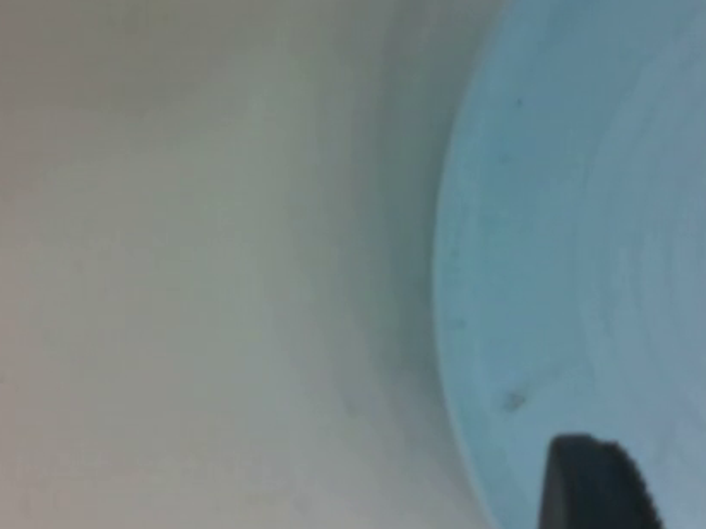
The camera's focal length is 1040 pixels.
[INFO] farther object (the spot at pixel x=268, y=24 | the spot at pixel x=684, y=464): The spot at pixel x=684, y=464.
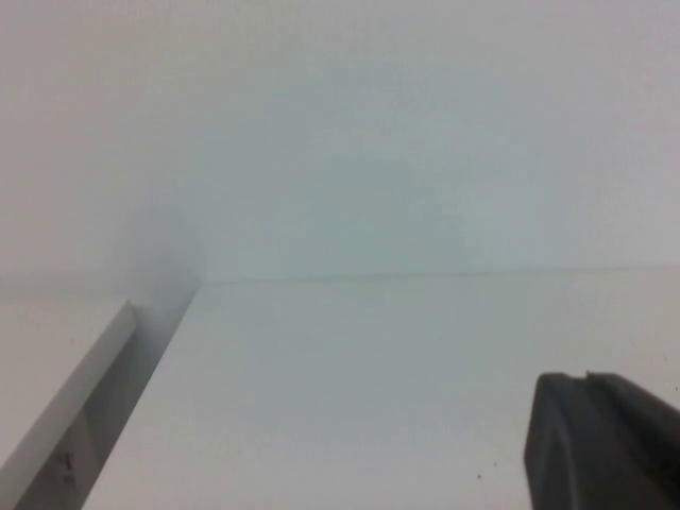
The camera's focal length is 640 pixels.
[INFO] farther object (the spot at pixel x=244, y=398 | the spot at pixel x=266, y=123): The spot at pixel x=266, y=123.
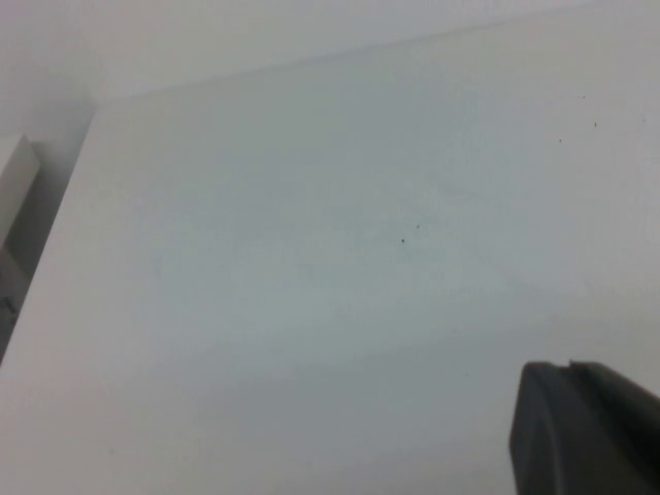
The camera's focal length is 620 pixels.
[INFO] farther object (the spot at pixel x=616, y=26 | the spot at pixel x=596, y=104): The spot at pixel x=616, y=26.
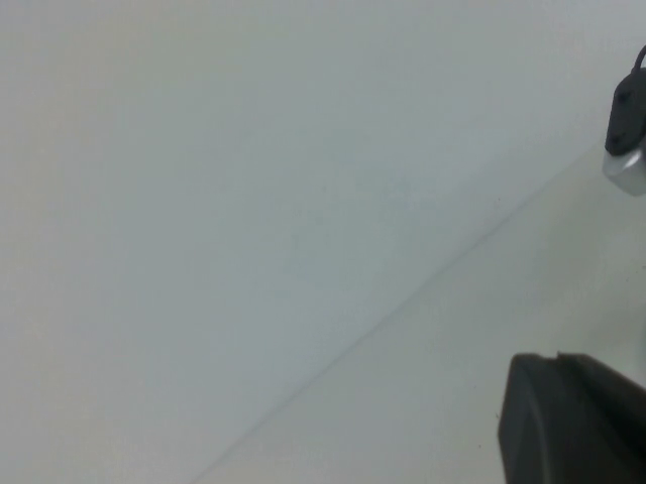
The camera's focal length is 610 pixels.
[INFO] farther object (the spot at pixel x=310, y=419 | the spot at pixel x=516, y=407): The spot at pixel x=310, y=419.
